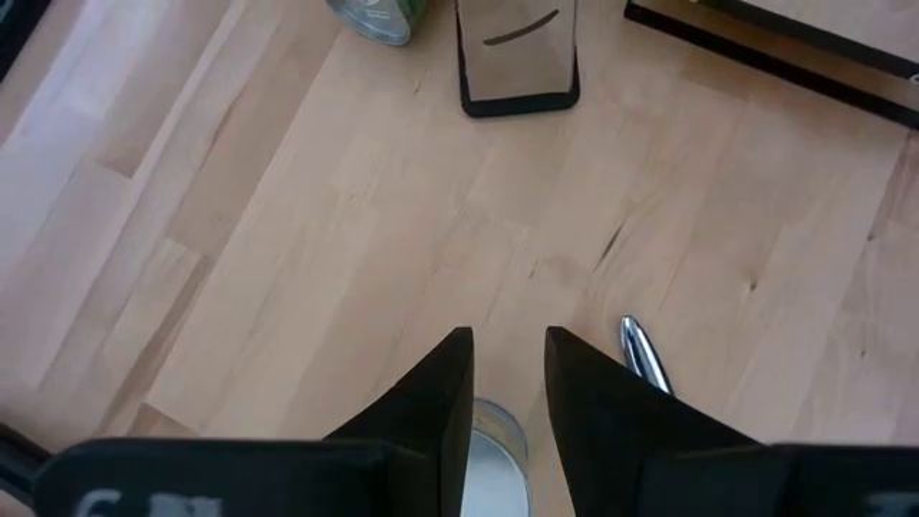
Relative to where the hand is now, is the can at 381,29 left or right? Reply in plain English.
My answer: left.
How far apart are the jaw tips and the short metal cylinder at 490,480 in millimetres? Reply in plain English.
132mm from the fingertips.
Along the approach direction, how far is the can at 381,29 past the fingertips in millimetres? Reply in plain English.
246mm ahead.
